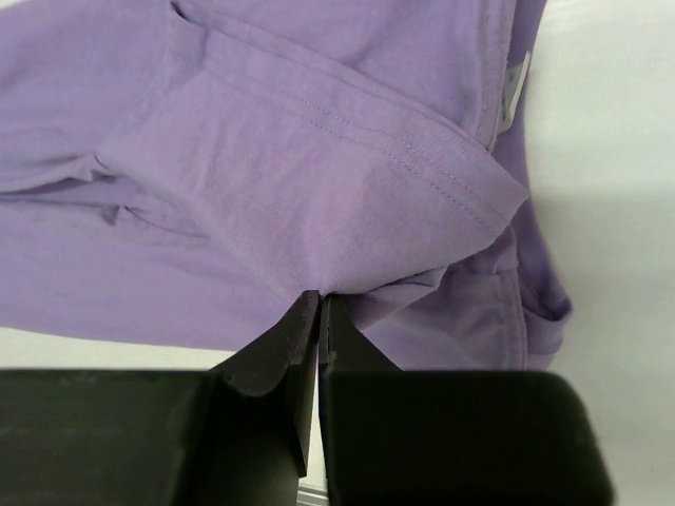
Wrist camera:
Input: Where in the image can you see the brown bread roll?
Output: I can't find the brown bread roll in this picture.
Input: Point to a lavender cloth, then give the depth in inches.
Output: (316, 179), 7 inches
